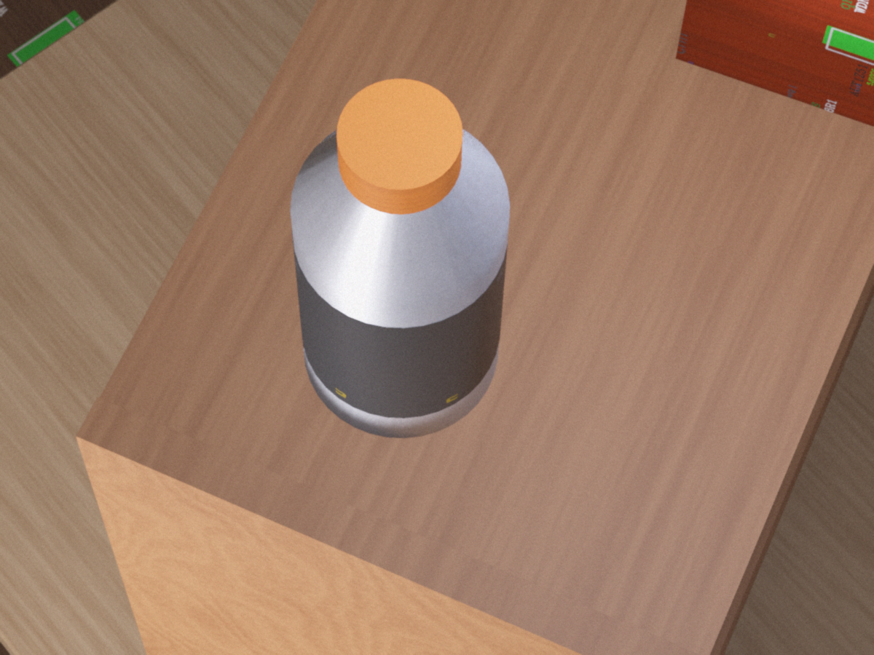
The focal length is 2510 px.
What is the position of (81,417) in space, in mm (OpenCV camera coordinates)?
(-189, 48, 1338)

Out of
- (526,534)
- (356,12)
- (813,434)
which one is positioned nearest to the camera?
(526,534)

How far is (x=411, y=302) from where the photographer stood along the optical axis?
62.0 cm

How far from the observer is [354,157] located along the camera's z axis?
1.949 ft

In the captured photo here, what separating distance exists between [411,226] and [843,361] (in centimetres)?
76.9

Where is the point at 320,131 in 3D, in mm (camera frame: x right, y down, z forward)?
(-34, -58, 741)

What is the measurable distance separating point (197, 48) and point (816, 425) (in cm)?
41.2

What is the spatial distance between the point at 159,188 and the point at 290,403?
706 millimetres

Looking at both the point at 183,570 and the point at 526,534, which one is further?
the point at 183,570

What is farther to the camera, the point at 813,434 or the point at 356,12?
the point at 813,434

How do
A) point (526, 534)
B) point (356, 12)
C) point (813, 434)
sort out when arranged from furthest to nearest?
point (813, 434) → point (356, 12) → point (526, 534)

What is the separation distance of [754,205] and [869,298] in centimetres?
64.1

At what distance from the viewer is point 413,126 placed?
1.961 ft

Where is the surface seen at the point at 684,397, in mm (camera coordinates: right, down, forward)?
(70, 20, 707)

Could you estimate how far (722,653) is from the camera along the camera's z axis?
1.275 metres

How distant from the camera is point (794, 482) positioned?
131.3 centimetres

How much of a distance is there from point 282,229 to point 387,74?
0.060m

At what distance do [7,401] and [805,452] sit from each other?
424mm

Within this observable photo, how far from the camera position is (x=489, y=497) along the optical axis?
0.694 metres

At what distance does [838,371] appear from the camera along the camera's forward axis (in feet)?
4.394

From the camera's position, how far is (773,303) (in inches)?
28.31

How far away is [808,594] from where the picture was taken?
1302 mm
